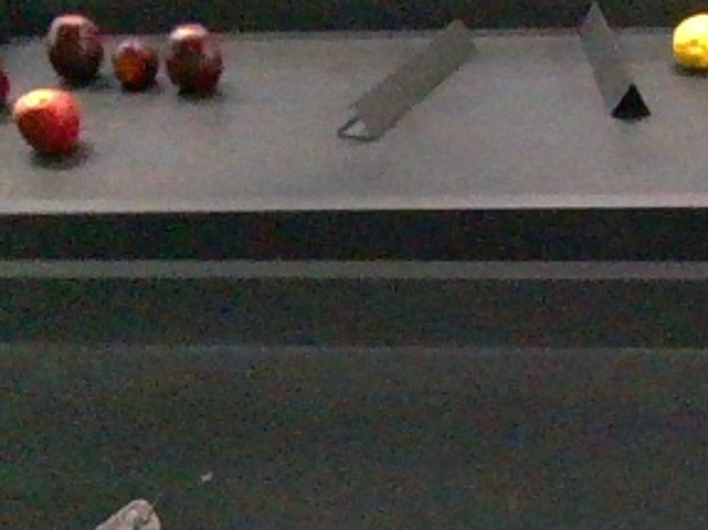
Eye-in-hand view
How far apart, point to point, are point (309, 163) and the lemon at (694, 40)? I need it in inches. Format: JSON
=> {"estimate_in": 23.0}
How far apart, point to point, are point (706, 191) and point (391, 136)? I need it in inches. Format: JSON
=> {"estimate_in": 15.6}
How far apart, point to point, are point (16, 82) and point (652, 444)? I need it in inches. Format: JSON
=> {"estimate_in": 44.3}
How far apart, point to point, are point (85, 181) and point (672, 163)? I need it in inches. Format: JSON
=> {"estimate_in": 26.4}
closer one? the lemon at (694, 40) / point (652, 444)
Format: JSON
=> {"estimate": "point (652, 444)"}
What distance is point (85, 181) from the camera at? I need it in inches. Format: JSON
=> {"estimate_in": 46.4}
